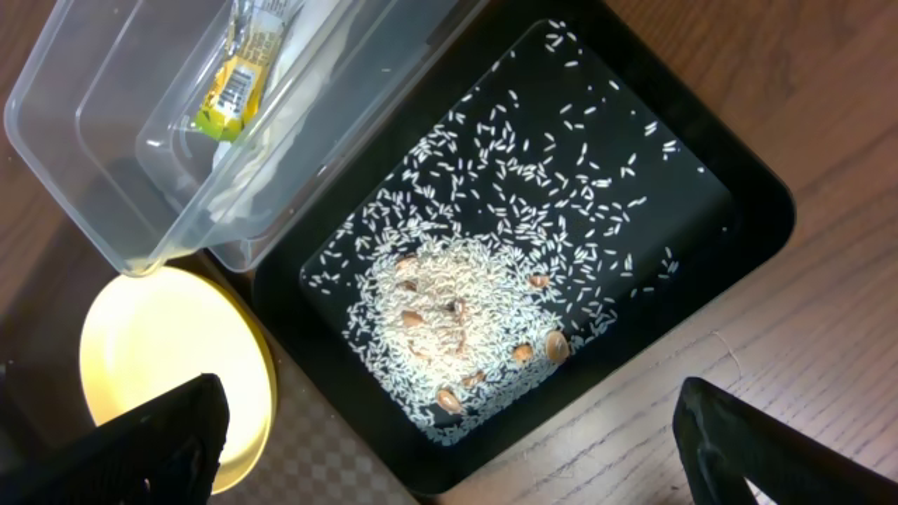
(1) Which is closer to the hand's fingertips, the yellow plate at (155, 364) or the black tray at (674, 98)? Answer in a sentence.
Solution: Between the yellow plate at (155, 364) and the black tray at (674, 98), the closer to the fingers is the black tray.
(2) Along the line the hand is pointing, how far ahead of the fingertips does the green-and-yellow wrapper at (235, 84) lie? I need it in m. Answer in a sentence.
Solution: To be level with the green-and-yellow wrapper at (235, 84), the gripper must still advance 0.226 meters.
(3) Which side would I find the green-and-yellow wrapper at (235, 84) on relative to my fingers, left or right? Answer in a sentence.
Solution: To bring the tool in line with the green-and-yellow wrapper at (235, 84), nudge it left.
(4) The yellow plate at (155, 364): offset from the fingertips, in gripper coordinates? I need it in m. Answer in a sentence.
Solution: The TCP reaches the yellow plate at (155, 364) after a tool-frame translation of 0.243 meters left, 0.171 meters down and 0.229 meters forward.
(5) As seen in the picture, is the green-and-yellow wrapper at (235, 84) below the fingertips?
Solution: No.
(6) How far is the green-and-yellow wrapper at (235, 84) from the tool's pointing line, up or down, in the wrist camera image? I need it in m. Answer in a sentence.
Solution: Aligning the fingers with the green-and-yellow wrapper at (235, 84), as seen in the wrist camera, takes a vertical move of 0.048 meters up.
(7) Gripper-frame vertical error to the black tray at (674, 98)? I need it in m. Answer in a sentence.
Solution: The up/down offset of the black tray at (674, 98) from the tool axis, in the end effector's frame, is 0.044 meters up.
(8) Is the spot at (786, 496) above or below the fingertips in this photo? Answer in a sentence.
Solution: The spot at (786, 496) appears below the fingertips in the photo.
